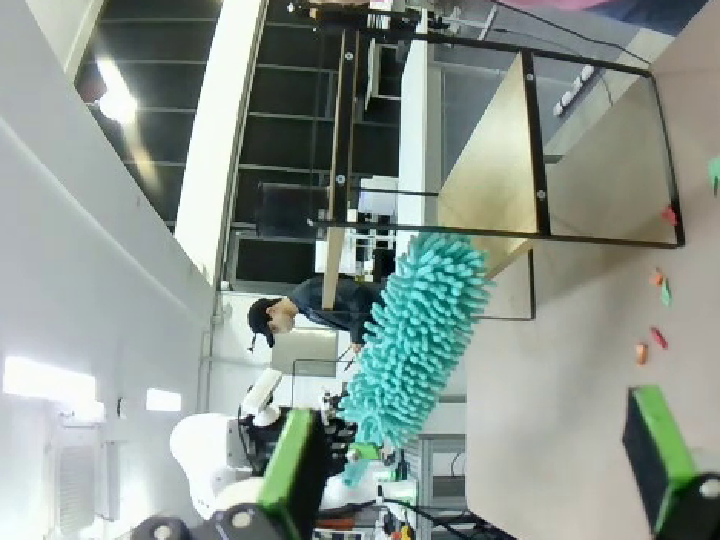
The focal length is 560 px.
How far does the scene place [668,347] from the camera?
510 mm

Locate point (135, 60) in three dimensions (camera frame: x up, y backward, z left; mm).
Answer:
(2051, -5005, 2254)

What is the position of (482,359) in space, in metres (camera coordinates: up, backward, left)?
(-0.203, -1.223, -0.273)

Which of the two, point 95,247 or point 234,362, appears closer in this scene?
point 95,247

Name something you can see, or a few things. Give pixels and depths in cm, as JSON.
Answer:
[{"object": "shelf", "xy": [502, 163], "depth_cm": 56.3}, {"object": "duster", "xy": [413, 338], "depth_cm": 53.8}]

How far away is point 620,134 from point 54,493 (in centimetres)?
335.4

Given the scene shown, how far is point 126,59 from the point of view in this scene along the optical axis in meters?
4.989

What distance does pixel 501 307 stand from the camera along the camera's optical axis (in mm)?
1111

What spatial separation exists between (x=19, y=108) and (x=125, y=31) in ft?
10.624

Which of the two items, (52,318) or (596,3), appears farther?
(52,318)

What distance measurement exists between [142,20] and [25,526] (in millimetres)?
4688

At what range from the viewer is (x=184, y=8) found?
16.643 ft

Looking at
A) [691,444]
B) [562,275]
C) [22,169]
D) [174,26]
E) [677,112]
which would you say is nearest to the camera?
[691,444]

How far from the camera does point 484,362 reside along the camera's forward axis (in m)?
1.202

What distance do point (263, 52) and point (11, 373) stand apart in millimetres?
4038

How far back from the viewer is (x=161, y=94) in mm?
5041

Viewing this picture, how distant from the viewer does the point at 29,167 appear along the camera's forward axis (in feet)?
8.155

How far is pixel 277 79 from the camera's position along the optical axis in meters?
5.336
